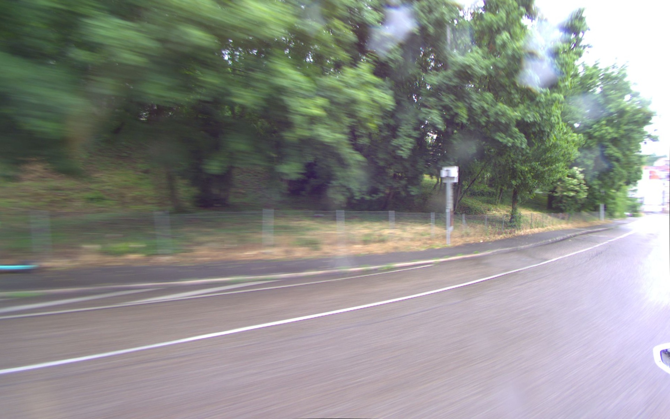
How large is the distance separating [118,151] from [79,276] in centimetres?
1578

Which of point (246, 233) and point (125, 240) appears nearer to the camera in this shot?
point (125, 240)

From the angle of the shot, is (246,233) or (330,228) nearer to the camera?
(246,233)

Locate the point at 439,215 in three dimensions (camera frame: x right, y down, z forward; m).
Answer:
(5.78, 0.20, 19.54)

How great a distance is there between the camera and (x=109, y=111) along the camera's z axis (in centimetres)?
930

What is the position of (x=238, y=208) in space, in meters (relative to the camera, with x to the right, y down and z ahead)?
(-4.30, -0.14, 14.90)

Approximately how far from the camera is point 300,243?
10.3 meters

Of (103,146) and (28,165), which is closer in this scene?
(28,165)

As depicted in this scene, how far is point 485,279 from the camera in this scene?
7.84m

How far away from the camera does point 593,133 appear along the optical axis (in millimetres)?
27506

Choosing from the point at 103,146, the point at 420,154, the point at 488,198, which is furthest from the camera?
the point at 488,198

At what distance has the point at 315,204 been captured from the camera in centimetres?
1777

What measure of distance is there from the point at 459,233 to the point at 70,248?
46.4 ft

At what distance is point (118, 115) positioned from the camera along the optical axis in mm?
9066

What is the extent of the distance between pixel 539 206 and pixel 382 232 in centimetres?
2696

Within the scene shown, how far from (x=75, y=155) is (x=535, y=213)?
30865 millimetres

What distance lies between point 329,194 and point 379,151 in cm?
358

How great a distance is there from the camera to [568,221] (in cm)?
3066

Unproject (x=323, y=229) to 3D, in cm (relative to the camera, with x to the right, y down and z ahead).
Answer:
(-48, 58, 1195)

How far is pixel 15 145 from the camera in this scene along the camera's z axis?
22.8 feet

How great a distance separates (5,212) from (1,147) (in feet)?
21.3

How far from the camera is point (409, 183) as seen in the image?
16419 mm

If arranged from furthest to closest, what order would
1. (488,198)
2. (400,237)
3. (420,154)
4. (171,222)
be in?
(488,198)
(420,154)
(400,237)
(171,222)
